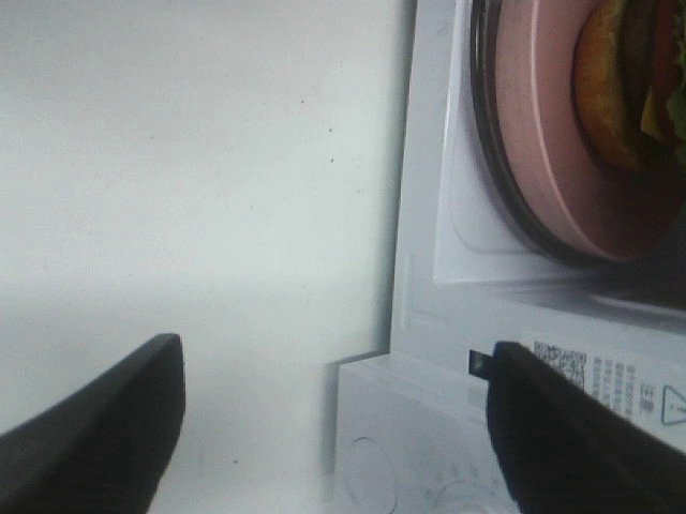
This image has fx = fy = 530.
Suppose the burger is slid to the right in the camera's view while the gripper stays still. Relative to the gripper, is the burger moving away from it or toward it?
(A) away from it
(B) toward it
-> A
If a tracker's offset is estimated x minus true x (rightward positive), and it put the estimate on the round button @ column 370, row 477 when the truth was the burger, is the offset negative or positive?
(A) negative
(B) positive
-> A
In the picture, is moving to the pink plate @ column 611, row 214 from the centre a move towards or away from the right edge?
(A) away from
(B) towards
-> B
